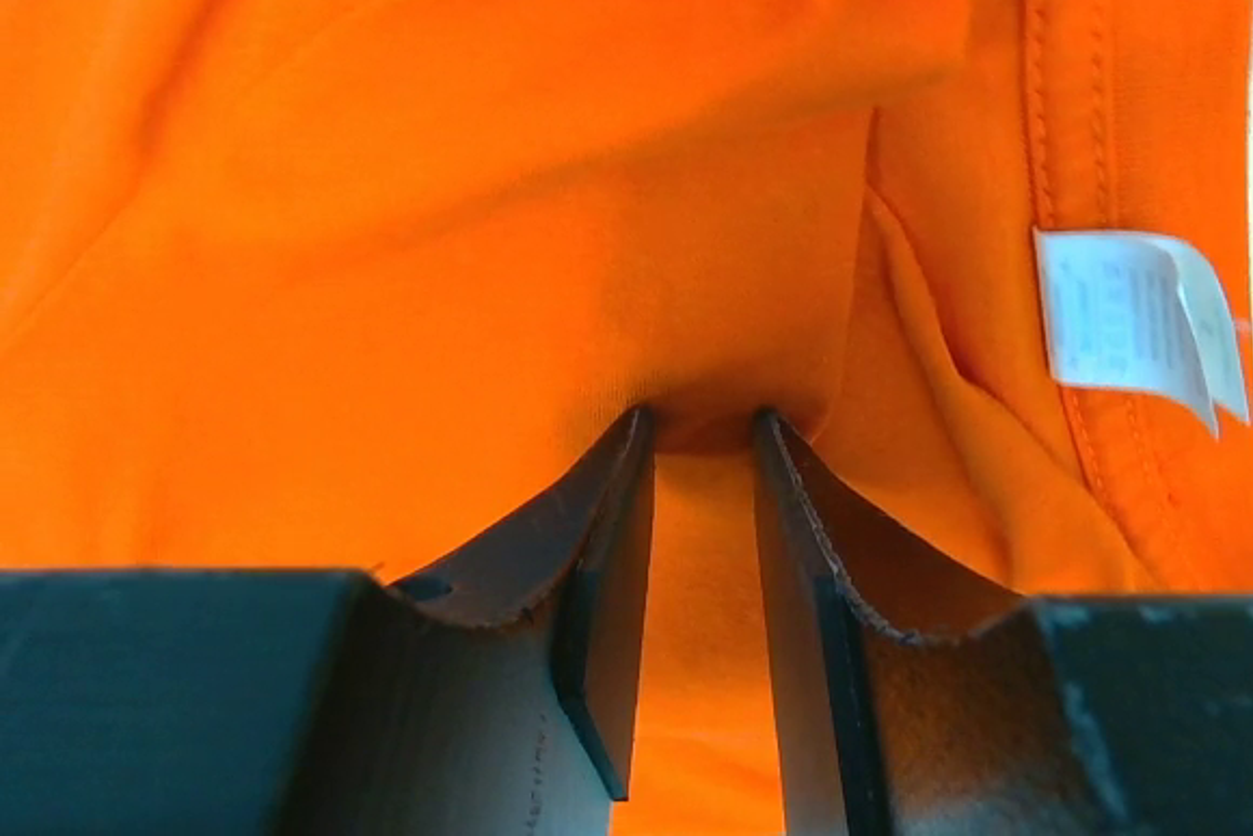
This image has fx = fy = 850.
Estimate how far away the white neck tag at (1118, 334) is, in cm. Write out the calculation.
Real size ≈ 2.9 cm
Endpoints: (1048, 342), (1235, 321)
Size in the image = √((1235 - 1048)² + (342 - 321)²) = 188 px
Depth = focal length × real size / size in the image = 850 × 2.9 / 188 = 13.1 cm
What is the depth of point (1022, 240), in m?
0.14
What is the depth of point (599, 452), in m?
0.12
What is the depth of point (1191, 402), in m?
0.14
